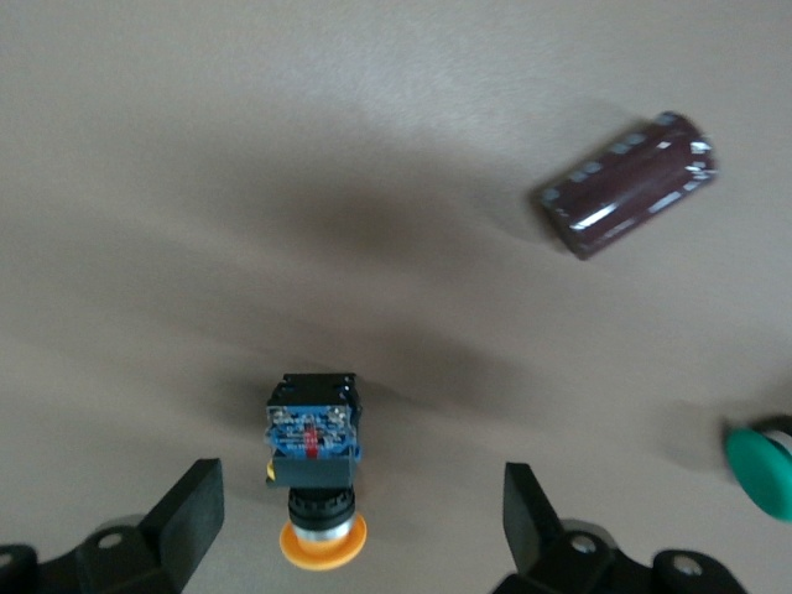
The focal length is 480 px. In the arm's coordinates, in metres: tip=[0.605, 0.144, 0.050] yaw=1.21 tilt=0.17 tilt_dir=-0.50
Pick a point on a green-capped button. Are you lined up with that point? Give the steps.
Green-capped button: at (760, 463)
Where the gripper would land: (376, 397)
Error right in the picture ≈ 0.162 m
Error up in the picture ≈ -0.020 m
Picture right, in the arm's axes = (cos(yaw), sin(yaw)) = (cos(1.21), sin(1.21)) = (0.353, 0.936)
Picture up, in the arm's axes = (-sin(yaw), cos(yaw)) = (-0.936, 0.353)
Move = error right × picture right + error up × picture up = 0.162 × (0.353, 0.936) + (-0.020) × (-0.936, 0.353) = (0.076, 0.145) m
Goal = tip + move = (0.605, 0.144) + (0.076, 0.145) = (0.681, 0.289) m
Distance to move = √(0.076² + 0.145²) = 0.164 m
Lined up (within 0.02 m)? 0.164 ≥ 0.02, so no
